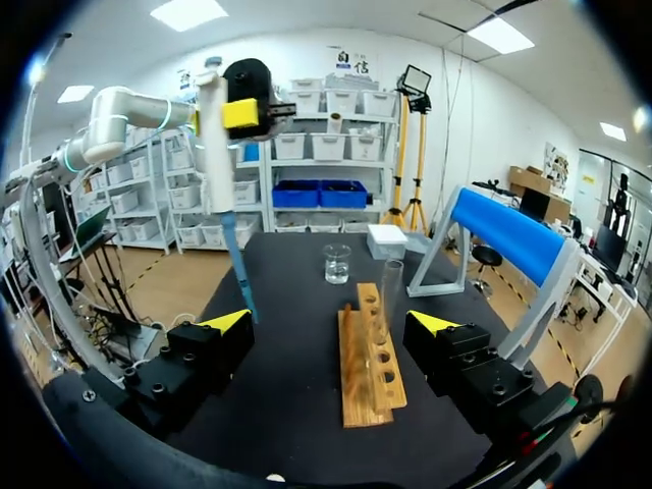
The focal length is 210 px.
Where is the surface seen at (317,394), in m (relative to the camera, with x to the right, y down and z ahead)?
(-0.020, 0.235, 0.261)

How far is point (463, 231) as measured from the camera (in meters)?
0.42

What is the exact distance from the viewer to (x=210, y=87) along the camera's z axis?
123mm

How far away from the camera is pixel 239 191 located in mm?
1919

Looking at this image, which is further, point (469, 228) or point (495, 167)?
point (495, 167)

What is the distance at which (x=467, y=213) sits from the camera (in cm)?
34.5

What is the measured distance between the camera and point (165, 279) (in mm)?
1639

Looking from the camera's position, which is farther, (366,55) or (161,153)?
(161,153)

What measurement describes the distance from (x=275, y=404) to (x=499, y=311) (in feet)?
6.34

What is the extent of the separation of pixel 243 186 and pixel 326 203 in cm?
81.2

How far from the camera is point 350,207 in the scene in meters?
1.90

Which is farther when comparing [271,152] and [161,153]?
[161,153]

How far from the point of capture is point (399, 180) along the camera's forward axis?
175.2 centimetres

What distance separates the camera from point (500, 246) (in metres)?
0.25

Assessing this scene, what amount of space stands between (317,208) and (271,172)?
52.7 cm

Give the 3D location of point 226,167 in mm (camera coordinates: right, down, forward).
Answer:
(-89, -61, 163)

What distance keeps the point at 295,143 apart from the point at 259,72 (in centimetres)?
165.6

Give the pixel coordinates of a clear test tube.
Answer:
[392,288]
